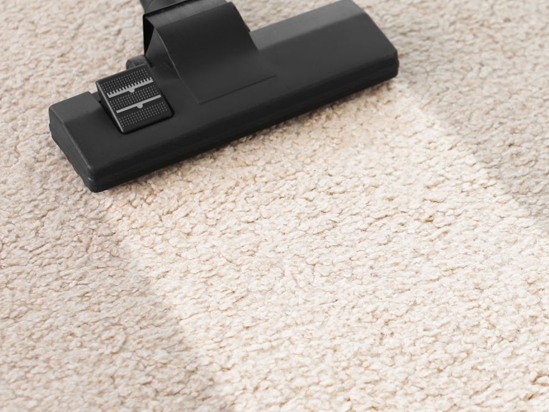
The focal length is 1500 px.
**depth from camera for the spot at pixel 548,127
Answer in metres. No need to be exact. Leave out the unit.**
1.20

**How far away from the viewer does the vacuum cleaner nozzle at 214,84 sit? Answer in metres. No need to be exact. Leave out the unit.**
1.14

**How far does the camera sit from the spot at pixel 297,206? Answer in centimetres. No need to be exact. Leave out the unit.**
113

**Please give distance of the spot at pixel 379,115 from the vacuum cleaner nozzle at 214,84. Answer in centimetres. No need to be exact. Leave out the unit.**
14

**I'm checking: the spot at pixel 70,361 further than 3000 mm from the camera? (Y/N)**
N

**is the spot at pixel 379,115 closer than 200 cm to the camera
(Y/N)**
Y

